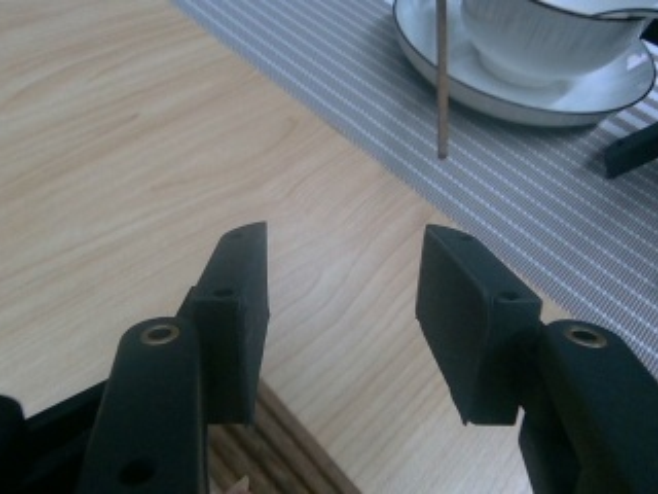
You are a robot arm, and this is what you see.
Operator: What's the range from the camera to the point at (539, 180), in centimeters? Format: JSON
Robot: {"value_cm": 27.4}
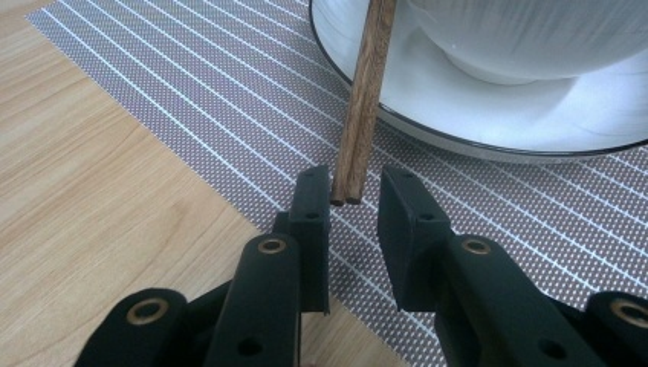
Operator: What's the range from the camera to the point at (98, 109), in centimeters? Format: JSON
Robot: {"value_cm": 17.5}
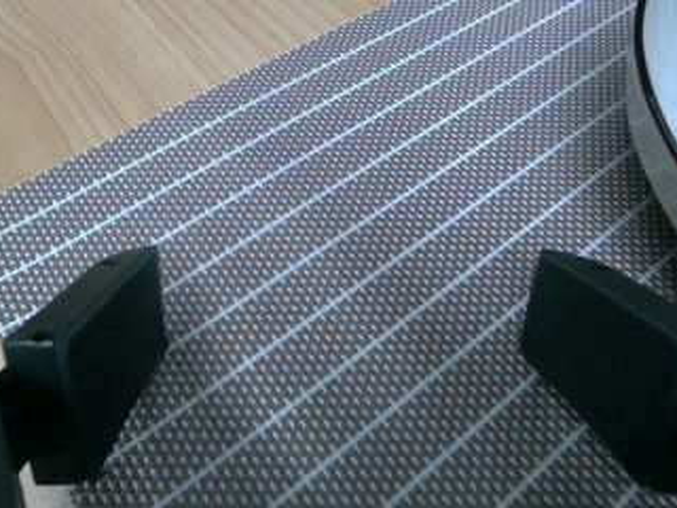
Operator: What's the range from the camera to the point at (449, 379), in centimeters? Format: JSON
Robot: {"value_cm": 10.0}
